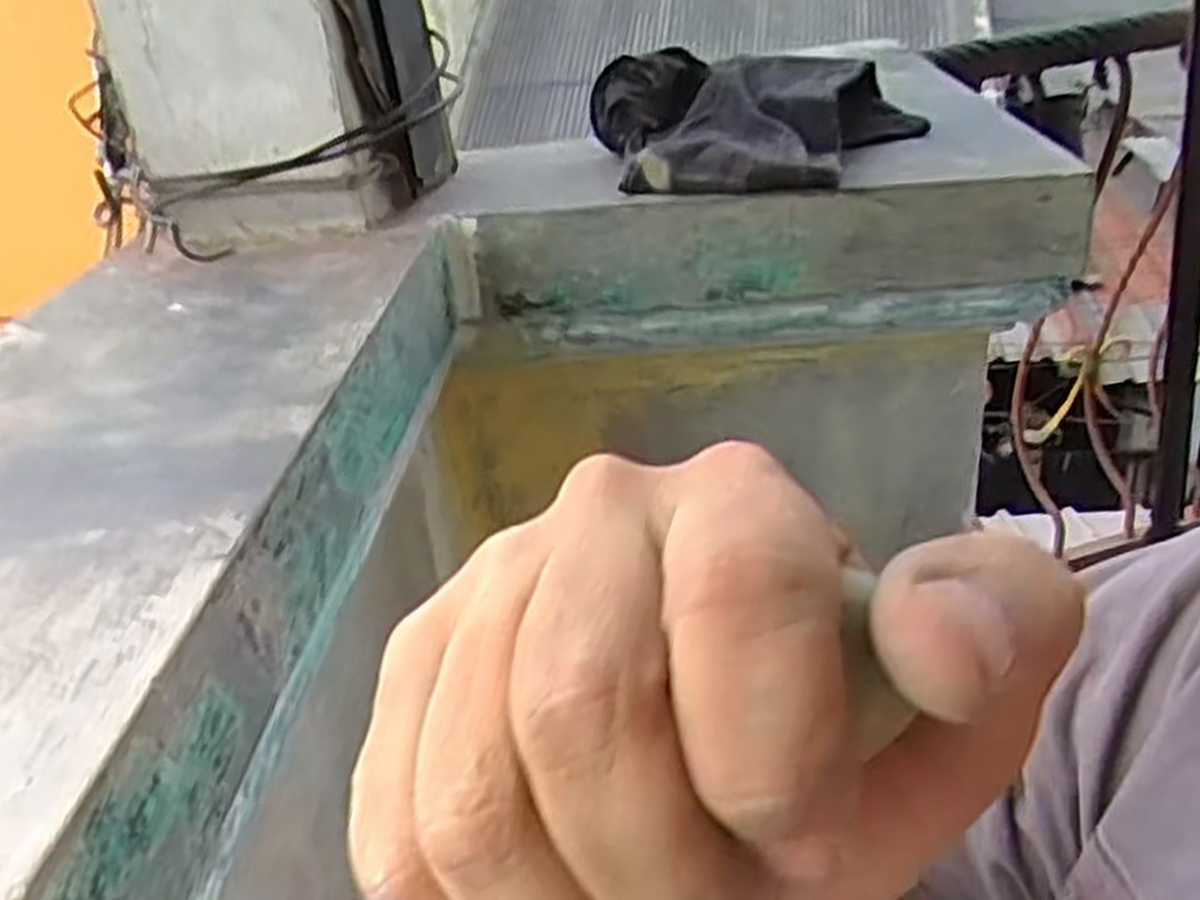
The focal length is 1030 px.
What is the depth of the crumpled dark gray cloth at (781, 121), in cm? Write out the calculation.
Edge pixels: (589, 121), (929, 121)
Physical span ≈ 24.7 cm
Span in the image = 929 - 589 = 340 px
Depth = focal length * physical span / span in the image = 1030 * 24.7 / 340 = 74.8 cm
